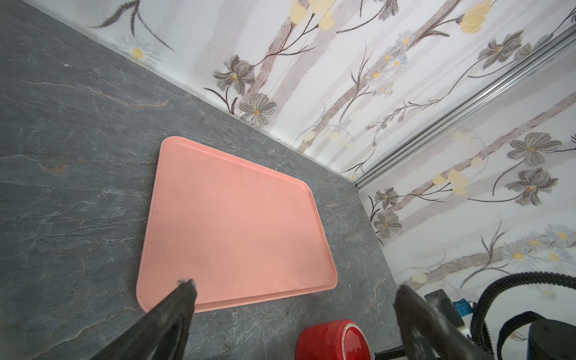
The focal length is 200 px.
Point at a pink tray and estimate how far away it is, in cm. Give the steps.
Location: (235, 231)
Opposite edges: (233, 306), (257, 164)
Span in pixels = √((257 − 233)² + (306 − 164)²) = 144 px
Physical span ≈ 27.7 cm
Depth = focal length × physical span ÷ span in pixels = 200 × 27.7 ÷ 144 = 38.5 cm
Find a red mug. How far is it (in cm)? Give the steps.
Location: (334, 340)
Opposite edges: (298, 339), (365, 339)
Span in pixels = 365 − 298 = 67 px
Physical span ≈ 10.6 cm
Depth = focal length × physical span ÷ span in pixels = 200 × 10.6 ÷ 67 = 31.6 cm
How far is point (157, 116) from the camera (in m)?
0.37
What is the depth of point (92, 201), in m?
0.24
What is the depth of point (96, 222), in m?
0.23
